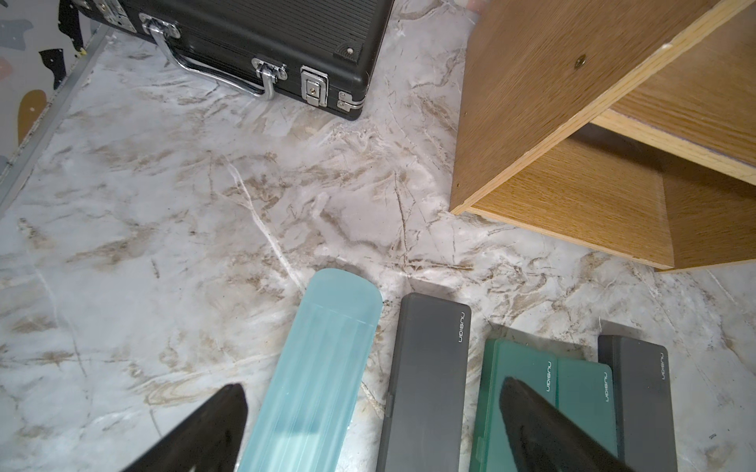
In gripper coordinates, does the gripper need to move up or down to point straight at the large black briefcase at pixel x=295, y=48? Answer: Move up.
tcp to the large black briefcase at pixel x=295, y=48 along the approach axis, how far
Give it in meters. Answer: 0.236 m along the approach axis.
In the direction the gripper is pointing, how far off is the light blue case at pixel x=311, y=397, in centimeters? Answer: Approx. 9.0 cm.
